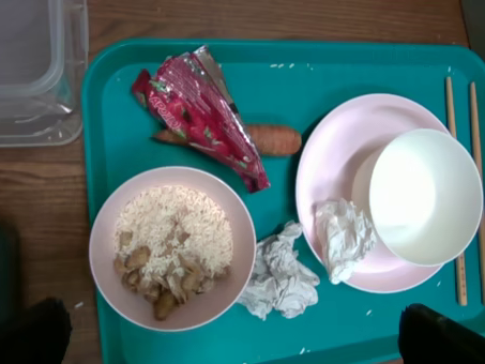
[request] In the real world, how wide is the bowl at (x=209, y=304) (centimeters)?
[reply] 12.0 cm
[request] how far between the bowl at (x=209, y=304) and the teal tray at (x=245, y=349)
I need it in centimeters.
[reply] 7.2 cm
